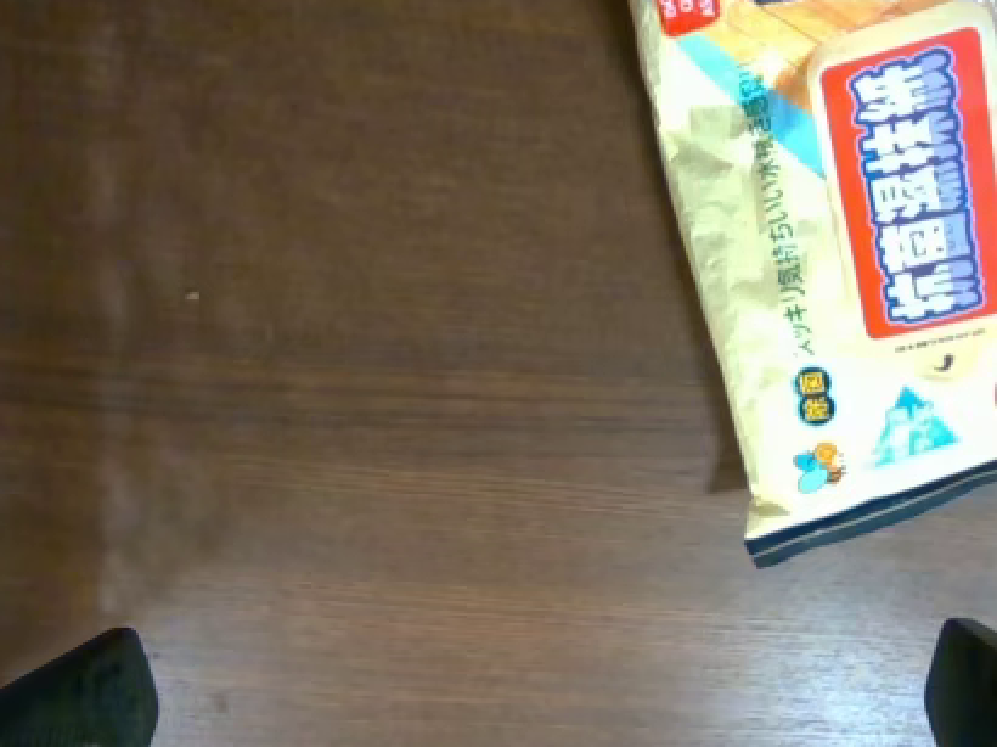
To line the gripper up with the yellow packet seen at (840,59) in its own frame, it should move 3 in right and 2 in up.
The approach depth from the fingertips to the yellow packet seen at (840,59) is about 7 in.
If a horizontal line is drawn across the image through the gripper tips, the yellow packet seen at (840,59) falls above it.
